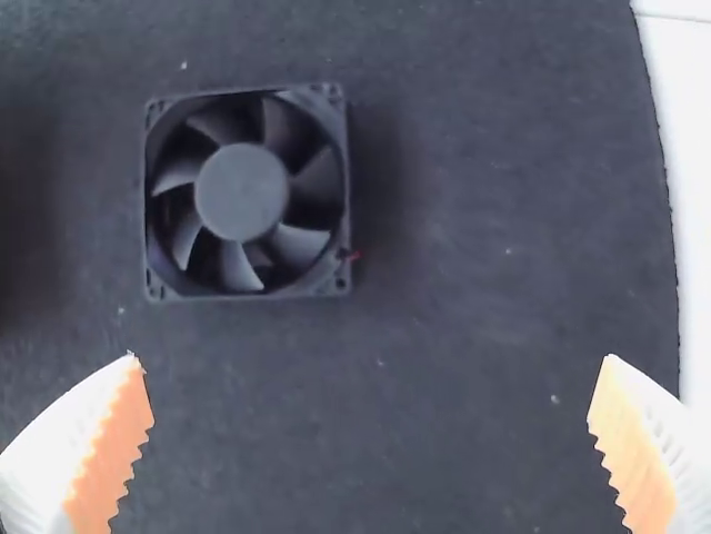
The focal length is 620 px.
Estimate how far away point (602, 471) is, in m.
0.298
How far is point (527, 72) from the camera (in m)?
0.289
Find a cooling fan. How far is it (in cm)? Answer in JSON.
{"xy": [248, 217], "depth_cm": 26.1}
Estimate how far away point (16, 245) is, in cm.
29.0
